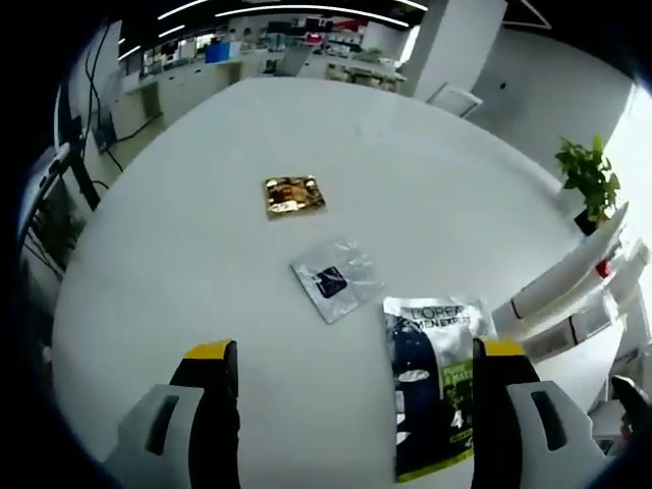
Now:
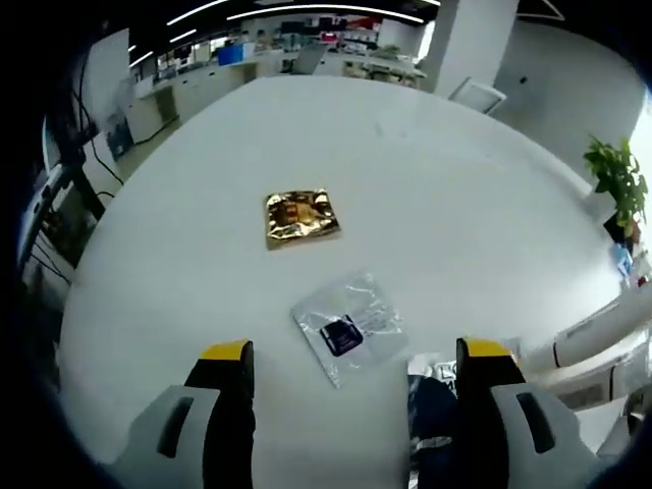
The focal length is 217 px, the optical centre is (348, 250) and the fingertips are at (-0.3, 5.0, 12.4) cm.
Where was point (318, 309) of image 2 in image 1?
[311, 262]
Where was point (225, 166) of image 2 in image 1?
[224, 156]
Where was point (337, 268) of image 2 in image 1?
[326, 233]
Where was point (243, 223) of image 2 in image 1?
[243, 202]
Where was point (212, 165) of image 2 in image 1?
[212, 155]
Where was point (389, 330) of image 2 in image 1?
[367, 281]
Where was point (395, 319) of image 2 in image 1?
[372, 272]
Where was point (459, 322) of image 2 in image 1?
[432, 281]
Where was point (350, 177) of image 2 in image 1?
[334, 168]
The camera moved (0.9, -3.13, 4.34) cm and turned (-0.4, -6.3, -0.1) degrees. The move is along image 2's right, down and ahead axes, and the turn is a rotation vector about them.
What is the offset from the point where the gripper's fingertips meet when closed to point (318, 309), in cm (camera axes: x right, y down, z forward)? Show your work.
Same point in image 1: (311, 262)
Lens distortion: small
With the camera's turn undone = (311, 262) rotated by (0.4, 6.3, 0.1) degrees = (335, 260)
Parallax in y = 260 − 309 = -49 px
Pixels from centre = 260 − 250 = 10 px
Depth = (focal length × move down − pixels from centre × move ahead) / parallax = (217 × (-3.13) − 10 × 4.34) / (-49) = (-679.21 − 43.4) / (-49) = -722.61 / (-49) = 14.7 cm
Right of the camera = (x − centre x) × depth / focal length = (318 − 348) × 14.7 / 217 = -2.0 cm
Down from the camera = (y − centre y) × depth / focal length = (309 − 250) × 14.7 / 217 = 4.0 cm
Offset = (right, down, depth) − fingertips = (-2.0, 4.0, 14.7) − (-0.3, 5.0, 12.4) = (-1.7, -1.0, 2.3) cm
Is that point where the fingertips would close? no
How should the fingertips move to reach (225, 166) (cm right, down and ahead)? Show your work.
Same point in image 1: (224, 156)
Lens distortion: too large to triangulate
Depth by eye ≈ 22.9 cm
Right of the camera ≈ -15.7 cm
Down from the camera ≈ -10.7 cm
Offset = (right, down, depth) − fingertips = (-15.7, -10.7, 22.9) − (-0.3, 5.0, 12.4) = (-15.4, -15.7, 10.5) cm
Is that point where the fingertips would close? no
